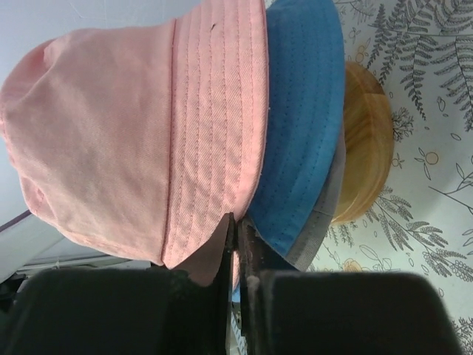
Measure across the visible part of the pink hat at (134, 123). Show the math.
True size ≈ 13.3 cm
Opposite edges: (134, 27), (134, 258)
Size in the image = 258 - 27 = 231 px
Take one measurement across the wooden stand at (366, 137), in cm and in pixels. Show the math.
True size ≈ 11.3 cm
Opposite edges: (360, 216), (372, 74)
Size in the image = √((372 - 360)² + (216 - 74)²) = 143 px
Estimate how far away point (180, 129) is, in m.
0.146
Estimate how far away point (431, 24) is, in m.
0.182
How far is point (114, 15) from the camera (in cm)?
52.7
